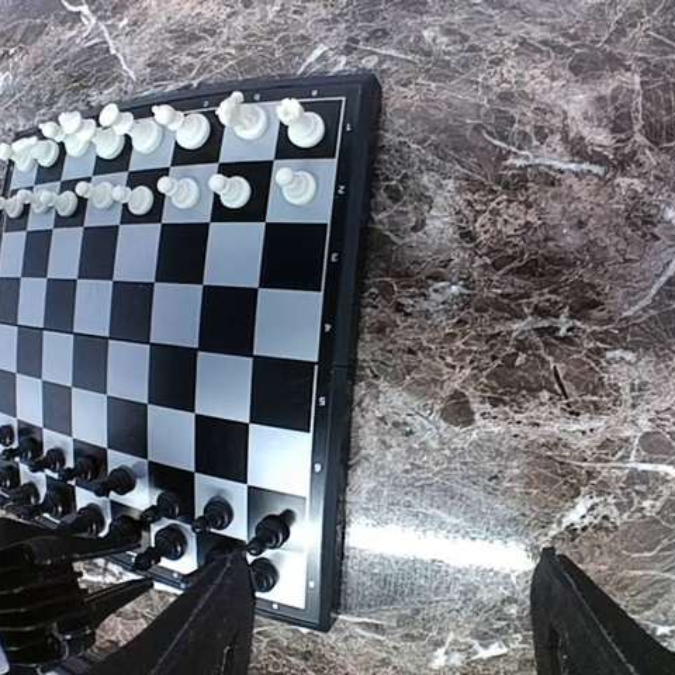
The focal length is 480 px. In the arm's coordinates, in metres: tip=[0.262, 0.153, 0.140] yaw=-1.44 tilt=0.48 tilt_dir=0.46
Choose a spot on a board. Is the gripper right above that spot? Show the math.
Board: pixel (170, 343)
Spot straight below the gripper: (439, 451)
Offset right in the image ~ -0.135 m
Offset up in the image ~ 0.051 m
Image right, in the arm's axes = (cos(yaw), sin(yaw)) = (cos(-1.44), sin(-1.44)) = (0.130, -0.991)
Image up, in the arm's axes = (-sin(yaw), cos(yaw)) = (0.991, 0.130)
Move = offset right * image right + offset up * image up = -0.135 * (0.130, -0.991) + 0.051 * (0.991, 0.130) = (0.033, 0.140) m
New position = tip + move = (0.262, 0.153) + (0.033, 0.140) = (0.295, 0.293) m
Length of the move = sqrt(0.033**2 + 0.140**2) = 0.144 m
Lined up (within 0.02 m)? 0.144 >= 0.02, so no
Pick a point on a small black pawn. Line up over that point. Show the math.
Small black pawn: pixel (170, 542)
Spot straight below the gripper: (439, 451)
Offset right in the image ~ -0.140 m
Offset up in the image ~ -0.055 m
Image right, in the arm's axes = (cos(yaw), sin(yaw)) = (cos(-1.44), sin(-1.44)) = (0.130, -0.991)
Image up, in the arm's axes = (-sin(yaw), cos(yaw)) = (0.991, 0.130)
Move = offset right * image right + offset up * image up = -0.140 * (0.130, -0.991) + (-0.055) * (0.991, 0.130) = (-0.073, 0.132) m
New position = tip + move = (0.262, 0.153) + (-0.073, 0.132) = (0.189, 0.285) m
Length of the move = sqrt((-0.073)**2 + 0.132**2) = 0.151 m
Lined up before moving (within 0.02 m)? 0.151 >= 0.02, so no
